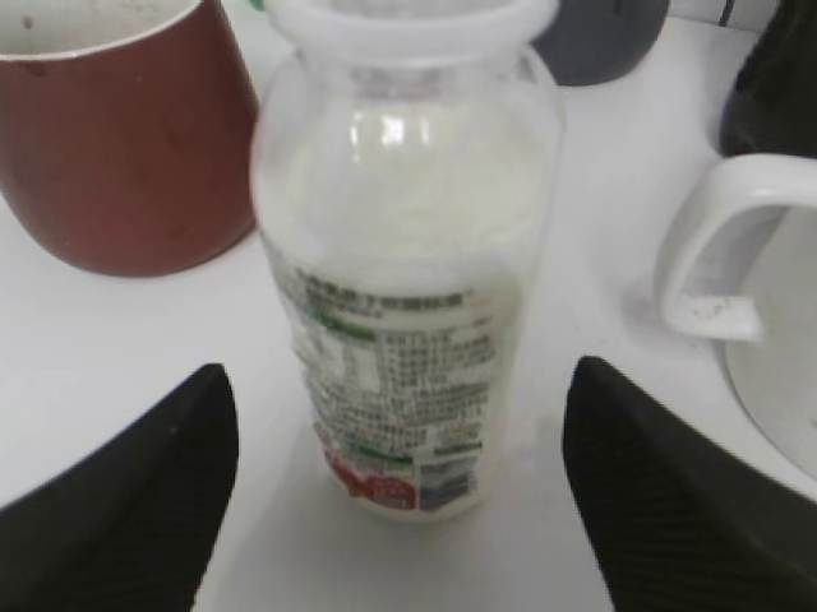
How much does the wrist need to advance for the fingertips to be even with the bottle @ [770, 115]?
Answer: 12.9 cm
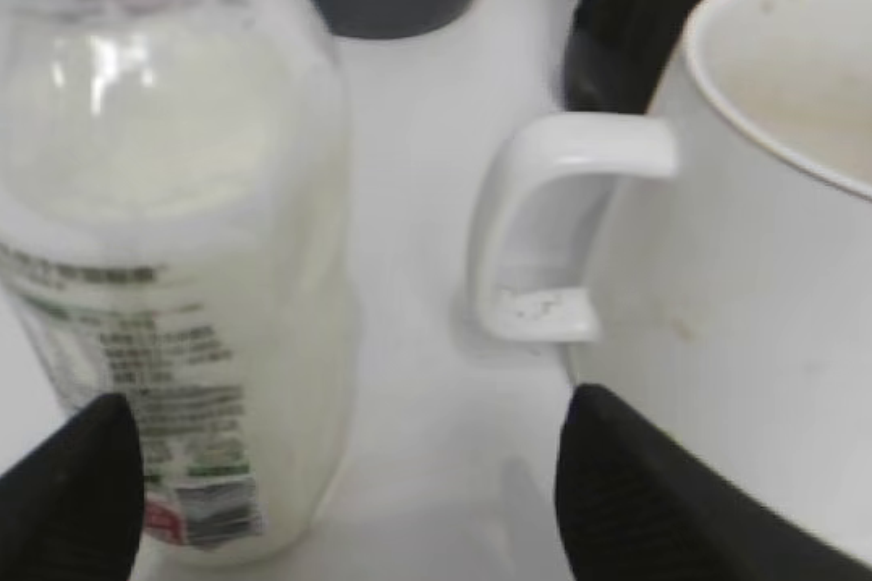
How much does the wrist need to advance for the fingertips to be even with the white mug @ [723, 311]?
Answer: 2.4 cm
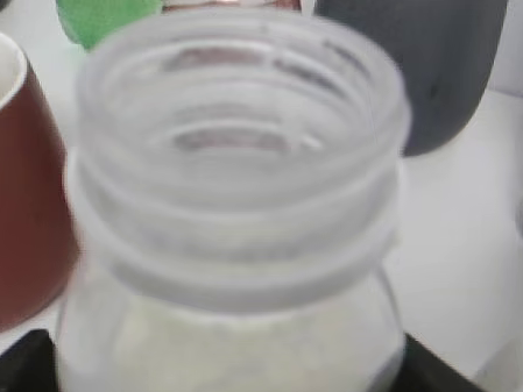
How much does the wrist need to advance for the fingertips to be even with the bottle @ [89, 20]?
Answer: 25.7 cm
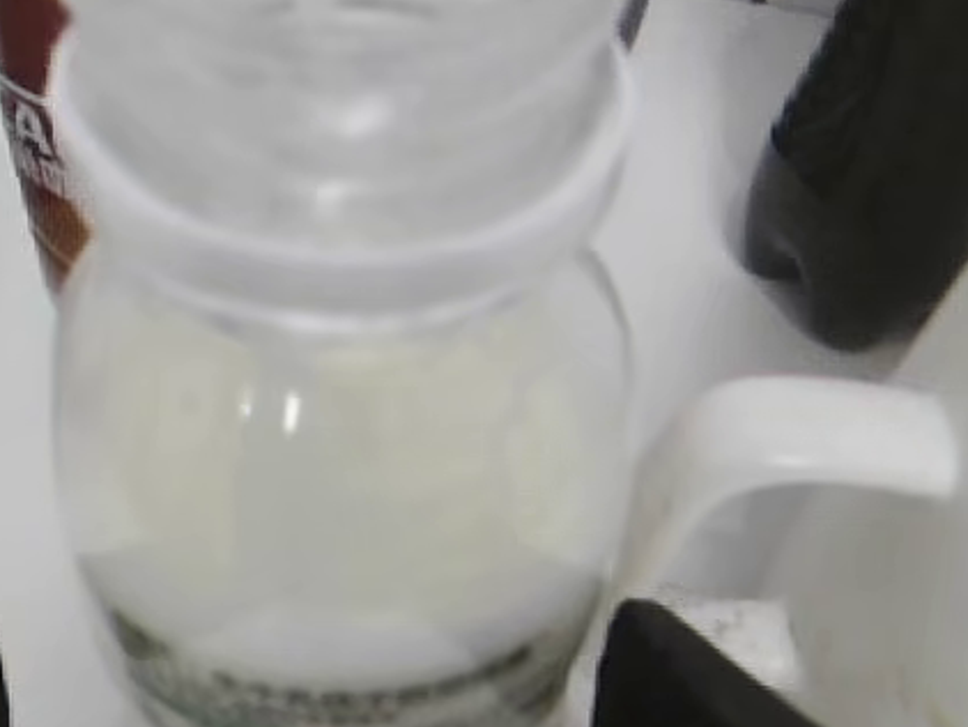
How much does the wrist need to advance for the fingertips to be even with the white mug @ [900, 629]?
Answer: 1.8 cm
